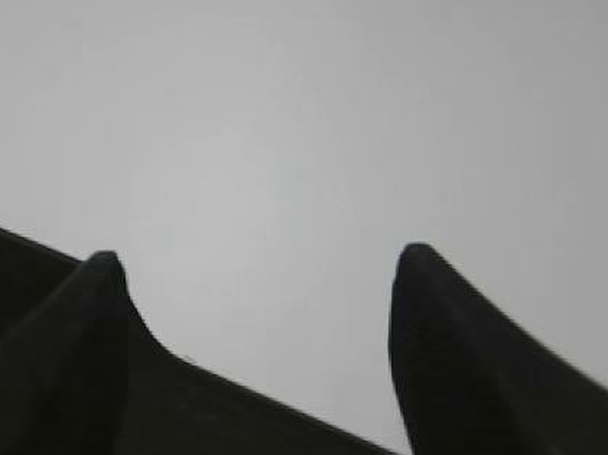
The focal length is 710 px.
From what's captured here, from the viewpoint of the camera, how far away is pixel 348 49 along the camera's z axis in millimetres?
394

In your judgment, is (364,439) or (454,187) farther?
(454,187)

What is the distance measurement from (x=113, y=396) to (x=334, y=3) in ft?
1.113

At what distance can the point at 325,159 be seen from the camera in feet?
1.200

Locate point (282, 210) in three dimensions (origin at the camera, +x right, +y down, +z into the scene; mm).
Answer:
(-11, -9, 354)

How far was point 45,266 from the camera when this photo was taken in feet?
3.406

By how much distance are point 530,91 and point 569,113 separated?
0.074 feet

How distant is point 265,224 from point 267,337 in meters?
0.056

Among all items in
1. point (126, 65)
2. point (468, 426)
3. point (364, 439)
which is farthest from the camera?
point (126, 65)

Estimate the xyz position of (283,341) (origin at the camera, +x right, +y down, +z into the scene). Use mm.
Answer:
(-9, 51, 329)

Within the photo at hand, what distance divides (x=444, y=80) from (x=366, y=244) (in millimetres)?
107

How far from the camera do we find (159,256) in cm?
34.6

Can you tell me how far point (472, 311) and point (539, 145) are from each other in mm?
292

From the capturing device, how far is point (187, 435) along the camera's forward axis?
95.9 cm

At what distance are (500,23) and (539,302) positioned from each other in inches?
6.38

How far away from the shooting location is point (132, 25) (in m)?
0.404

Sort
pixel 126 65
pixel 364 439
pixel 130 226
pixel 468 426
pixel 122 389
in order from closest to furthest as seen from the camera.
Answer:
pixel 468 426 < pixel 122 389 < pixel 364 439 < pixel 130 226 < pixel 126 65

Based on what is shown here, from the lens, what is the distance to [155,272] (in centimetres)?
34.3

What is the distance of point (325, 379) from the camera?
0.323 metres

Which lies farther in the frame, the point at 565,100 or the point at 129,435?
the point at 129,435

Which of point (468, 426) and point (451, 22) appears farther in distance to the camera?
point (451, 22)

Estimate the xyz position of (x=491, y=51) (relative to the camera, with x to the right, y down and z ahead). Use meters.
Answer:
(0.104, -0.098, 0.392)

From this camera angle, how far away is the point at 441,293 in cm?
10.1
